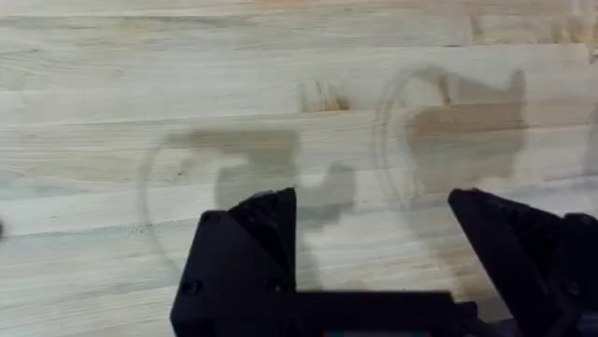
### How far back from the lens is the spot at x=347, y=212? Roughly is fine.
20 inches

### How far back from the lens is the spot at x=66, y=255? Roughly is fine.
18 inches

### How far back from the lens is the spot at x=517, y=167? Roughly is fine.
22 inches

### How far back from the lens is the spot at x=305, y=34? Roughly is fine.
19 inches

### How far back from the lens is the spot at x=154, y=26? Roughly is fine.
18 inches

### How far back from the lens is the spot at x=105, y=121? Roughly is fine.
18 inches

